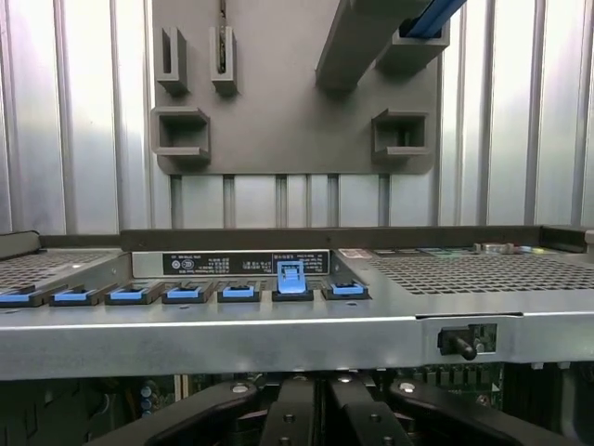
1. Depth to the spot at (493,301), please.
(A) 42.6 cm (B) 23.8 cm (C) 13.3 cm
C
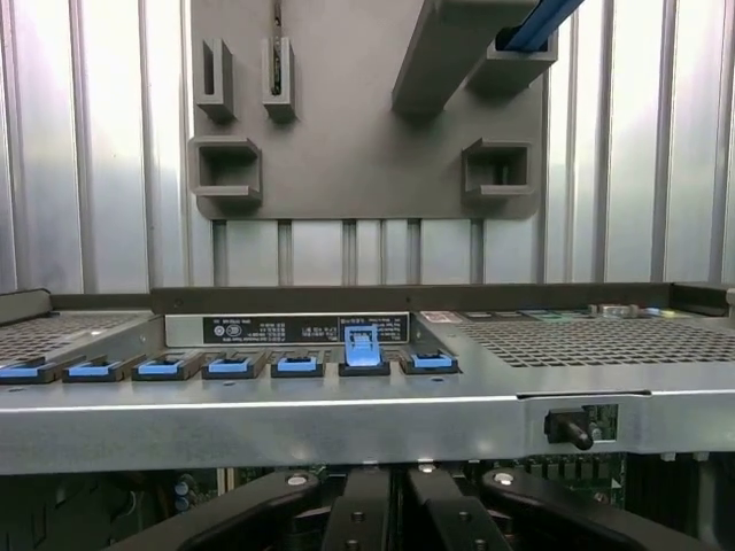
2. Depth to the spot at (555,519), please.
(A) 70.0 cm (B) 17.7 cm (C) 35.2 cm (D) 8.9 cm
D
